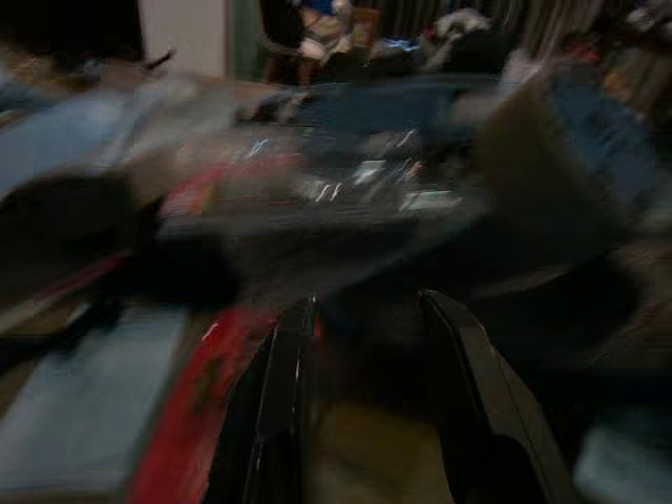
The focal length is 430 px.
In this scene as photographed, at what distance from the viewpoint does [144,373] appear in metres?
0.16

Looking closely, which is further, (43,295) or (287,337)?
(43,295)

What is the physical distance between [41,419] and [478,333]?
0.485 feet

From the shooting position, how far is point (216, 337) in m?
0.18

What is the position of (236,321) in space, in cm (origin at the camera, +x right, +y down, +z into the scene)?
(-4.3, 3.2, 18.3)

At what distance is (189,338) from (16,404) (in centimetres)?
6.1

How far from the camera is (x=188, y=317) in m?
0.19

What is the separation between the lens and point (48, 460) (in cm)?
13.5

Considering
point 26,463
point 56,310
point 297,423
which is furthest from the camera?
point 56,310

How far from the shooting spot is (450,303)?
9.6 centimetres

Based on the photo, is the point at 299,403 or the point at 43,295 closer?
the point at 299,403

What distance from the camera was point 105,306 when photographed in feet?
0.63

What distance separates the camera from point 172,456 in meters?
0.14

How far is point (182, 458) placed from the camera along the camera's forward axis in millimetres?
140

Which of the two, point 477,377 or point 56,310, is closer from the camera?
point 477,377

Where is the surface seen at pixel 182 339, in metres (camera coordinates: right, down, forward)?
(-0.065, 0.039, 0.180)

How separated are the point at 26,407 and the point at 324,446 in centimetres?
10.5

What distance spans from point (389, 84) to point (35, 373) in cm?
21.7

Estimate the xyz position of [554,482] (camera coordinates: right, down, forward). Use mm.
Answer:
(31, 33, 60)

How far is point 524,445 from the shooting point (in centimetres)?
6.3

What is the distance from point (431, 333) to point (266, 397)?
4.2cm

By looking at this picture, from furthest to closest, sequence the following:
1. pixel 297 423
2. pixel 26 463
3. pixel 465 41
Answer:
pixel 465 41, pixel 26 463, pixel 297 423
